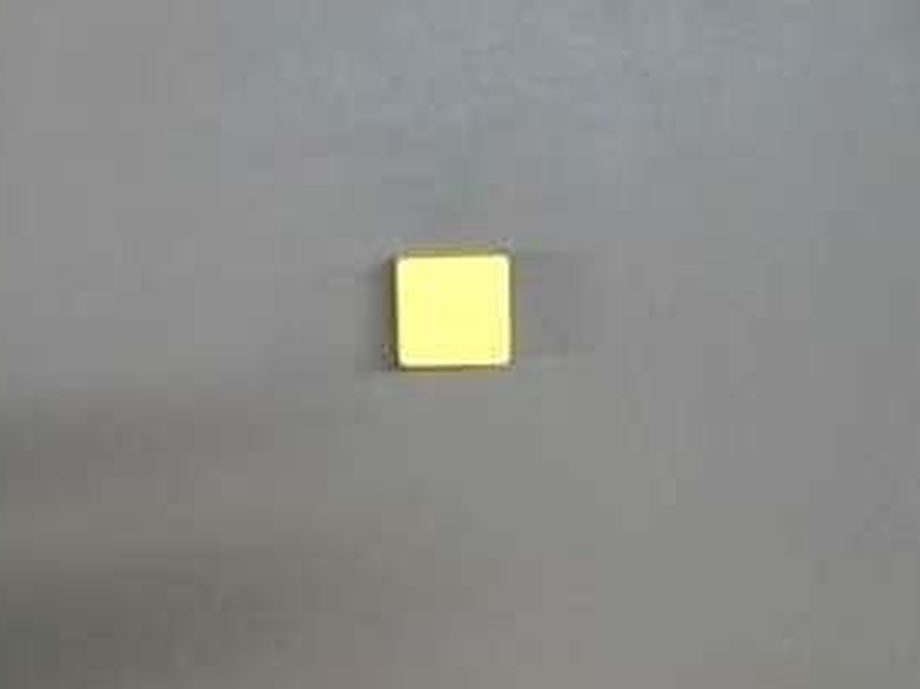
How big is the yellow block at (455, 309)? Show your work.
Actual span ≈ 5.3 cm
Opposite edges: (396, 309), (510, 309)
Span in the image = 510 - 396 = 114 px
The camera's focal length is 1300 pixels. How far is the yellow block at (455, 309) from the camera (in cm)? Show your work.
Distance from the camera = focal length · actual span / span in the image = 1300 · 5.3 / 114 = 60.4 cm
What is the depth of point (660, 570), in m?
0.649
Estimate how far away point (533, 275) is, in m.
0.633
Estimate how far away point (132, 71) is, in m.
0.623
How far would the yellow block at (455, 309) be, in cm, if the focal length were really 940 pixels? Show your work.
Distance from the camera = focal length · actual span / span in the image = 940 · 5.3 / 114 = 43.7 cm
